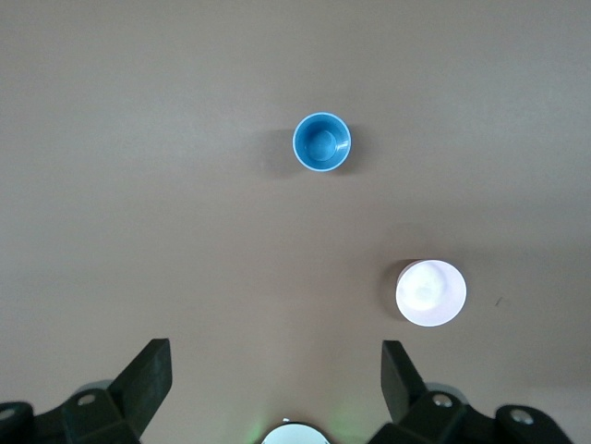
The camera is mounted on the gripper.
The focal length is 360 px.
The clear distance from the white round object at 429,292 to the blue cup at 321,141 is 21.6 centimeters.
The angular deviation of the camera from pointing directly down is 9 deg.
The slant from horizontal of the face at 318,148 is 4 deg.
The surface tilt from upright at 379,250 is 90 deg.
